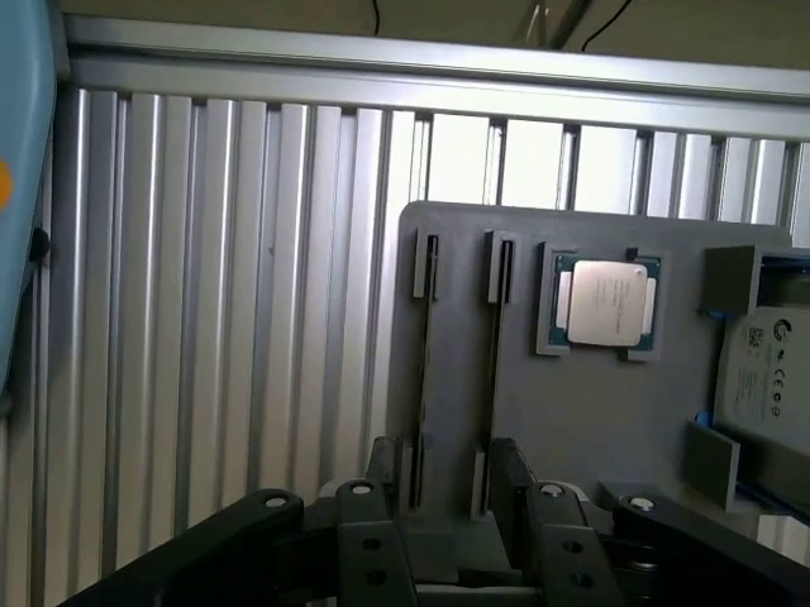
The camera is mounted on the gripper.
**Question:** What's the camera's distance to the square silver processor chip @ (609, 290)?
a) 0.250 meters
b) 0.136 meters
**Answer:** a

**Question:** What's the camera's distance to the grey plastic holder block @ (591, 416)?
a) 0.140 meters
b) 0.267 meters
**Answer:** b

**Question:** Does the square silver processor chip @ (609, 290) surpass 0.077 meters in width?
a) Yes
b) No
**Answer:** b

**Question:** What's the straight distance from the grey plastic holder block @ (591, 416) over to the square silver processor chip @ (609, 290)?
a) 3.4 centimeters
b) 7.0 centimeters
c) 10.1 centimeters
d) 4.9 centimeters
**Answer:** b

